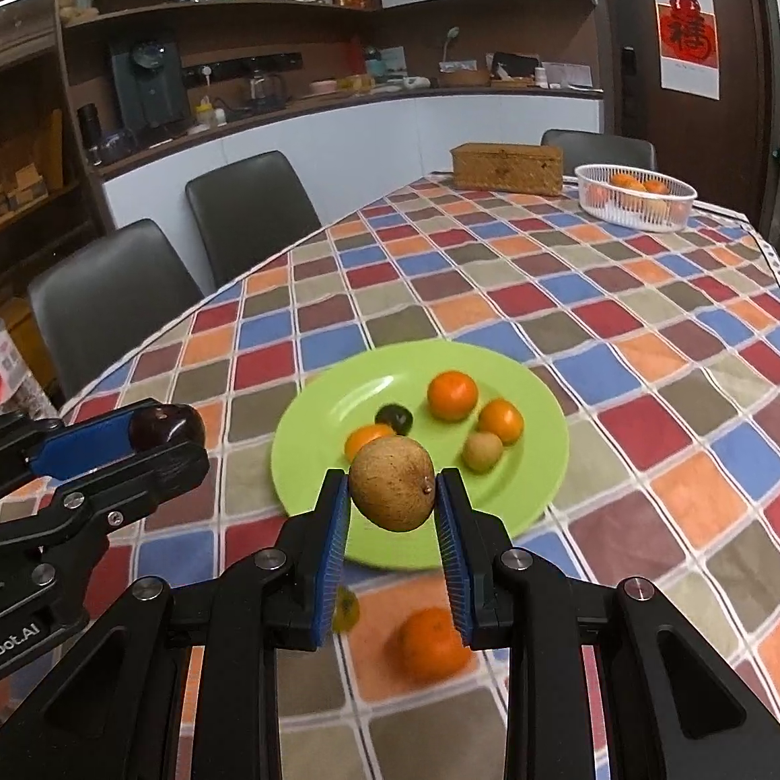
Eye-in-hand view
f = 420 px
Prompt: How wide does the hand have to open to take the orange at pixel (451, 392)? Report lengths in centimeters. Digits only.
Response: 3.9

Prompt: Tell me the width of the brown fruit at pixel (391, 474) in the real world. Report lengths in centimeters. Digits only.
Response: 2.4

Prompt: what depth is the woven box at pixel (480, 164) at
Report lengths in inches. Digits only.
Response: 33.5

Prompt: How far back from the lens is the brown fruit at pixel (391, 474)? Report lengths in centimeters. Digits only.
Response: 10.9

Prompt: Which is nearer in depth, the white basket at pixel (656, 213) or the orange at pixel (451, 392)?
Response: orange

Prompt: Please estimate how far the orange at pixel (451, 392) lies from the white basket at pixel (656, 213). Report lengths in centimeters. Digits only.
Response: 60.2

